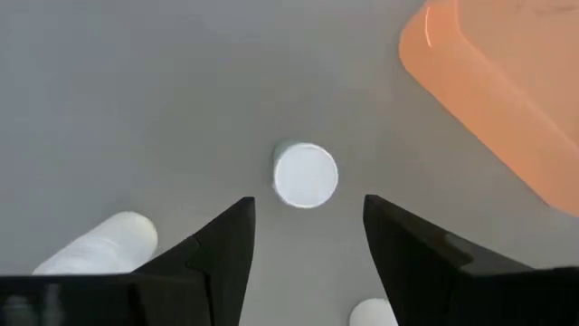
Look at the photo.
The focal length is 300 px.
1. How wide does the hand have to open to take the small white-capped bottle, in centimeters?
2.9
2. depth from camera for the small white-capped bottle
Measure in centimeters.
12.4
